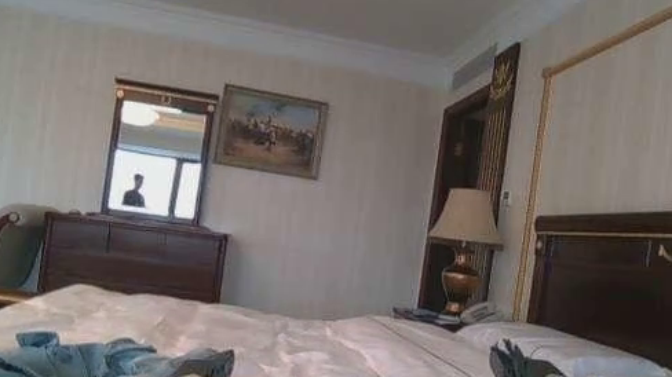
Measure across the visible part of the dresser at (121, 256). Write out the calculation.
Actual size ~ 113.2 cm
Opposite edges: (45, 251), (223, 263)
Size in pixels = sqrt((223 - 45)**2 + (263 - 251)**2) = 178 px
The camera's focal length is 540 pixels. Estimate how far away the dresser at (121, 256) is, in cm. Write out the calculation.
Distance from the camera = focal length * actual size / size in pixels = 540 * 113.2 / 178 = 343.4 cm
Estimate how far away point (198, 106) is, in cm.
403.0
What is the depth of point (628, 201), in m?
2.130
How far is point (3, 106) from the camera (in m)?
3.815
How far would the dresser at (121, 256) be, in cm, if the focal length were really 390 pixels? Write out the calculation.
Distance from the camera = focal length * actual size / size in pixels = 390 * 113.2 / 178 = 248.0 cm
